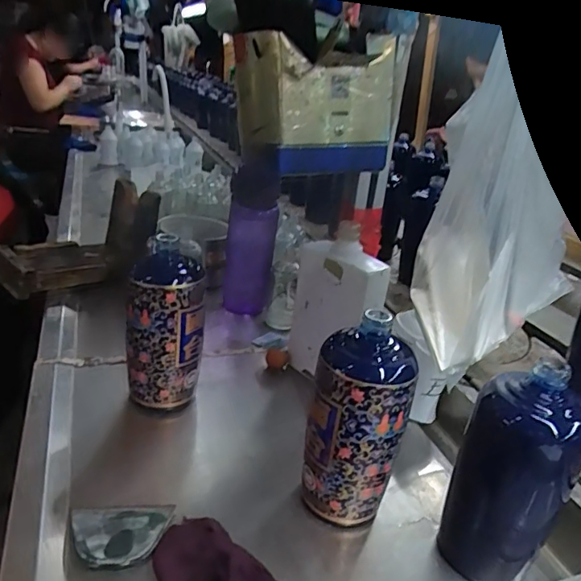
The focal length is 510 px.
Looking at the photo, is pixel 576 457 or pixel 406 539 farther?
pixel 406 539

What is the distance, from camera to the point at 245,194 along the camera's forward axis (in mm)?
735

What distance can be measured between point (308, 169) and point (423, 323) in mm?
233

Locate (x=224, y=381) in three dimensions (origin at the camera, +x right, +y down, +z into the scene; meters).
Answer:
(-0.083, 0.114, 0.638)

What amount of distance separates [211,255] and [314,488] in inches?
19.87

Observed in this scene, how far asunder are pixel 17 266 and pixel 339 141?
0.507m

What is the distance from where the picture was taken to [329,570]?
0.424 m

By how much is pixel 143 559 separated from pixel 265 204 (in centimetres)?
49.3

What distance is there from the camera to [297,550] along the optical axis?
0.430 meters

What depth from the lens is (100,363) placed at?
636 millimetres

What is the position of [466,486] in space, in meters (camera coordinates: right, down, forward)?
(0.145, 0.162, 0.422)

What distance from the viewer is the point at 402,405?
0.407 metres

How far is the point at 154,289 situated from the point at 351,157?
0.874 feet

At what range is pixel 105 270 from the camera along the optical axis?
2.668ft

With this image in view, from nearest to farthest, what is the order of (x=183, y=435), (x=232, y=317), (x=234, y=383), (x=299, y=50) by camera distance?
(x=299, y=50) < (x=183, y=435) < (x=234, y=383) < (x=232, y=317)

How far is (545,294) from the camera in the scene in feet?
1.674

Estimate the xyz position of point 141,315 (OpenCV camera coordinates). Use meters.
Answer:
(-0.151, 0.025, 0.516)

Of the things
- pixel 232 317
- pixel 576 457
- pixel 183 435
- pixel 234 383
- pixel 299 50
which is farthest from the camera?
pixel 232 317

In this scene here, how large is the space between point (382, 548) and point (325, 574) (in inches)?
2.39

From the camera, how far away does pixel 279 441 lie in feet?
2.035

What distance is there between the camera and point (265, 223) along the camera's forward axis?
77.2cm

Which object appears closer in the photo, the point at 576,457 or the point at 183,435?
the point at 576,457

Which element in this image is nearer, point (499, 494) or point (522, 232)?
point (499, 494)
